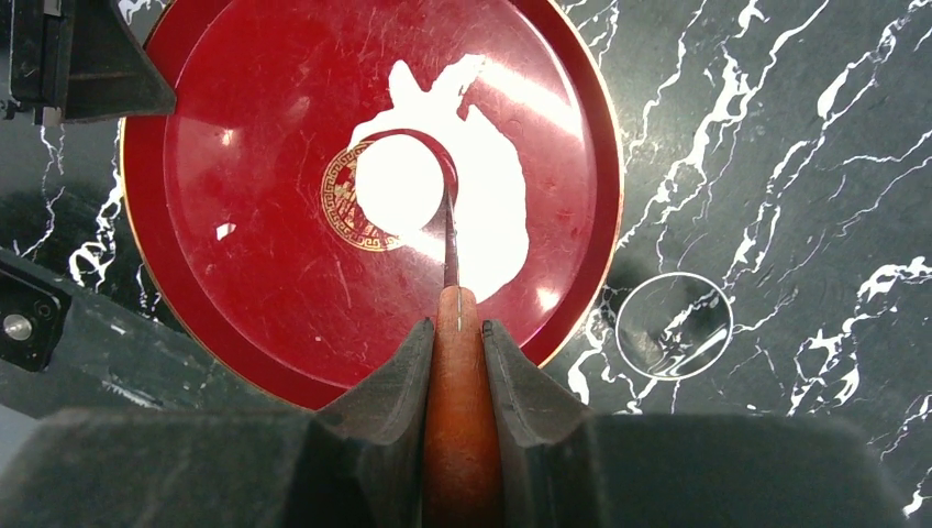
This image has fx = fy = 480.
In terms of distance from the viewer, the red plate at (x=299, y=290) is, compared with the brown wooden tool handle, farther.
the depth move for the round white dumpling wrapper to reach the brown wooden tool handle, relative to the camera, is closer
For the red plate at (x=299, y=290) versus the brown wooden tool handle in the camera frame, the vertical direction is up.
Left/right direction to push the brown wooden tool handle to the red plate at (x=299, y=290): left.
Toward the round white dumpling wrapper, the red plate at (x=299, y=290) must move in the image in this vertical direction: up.
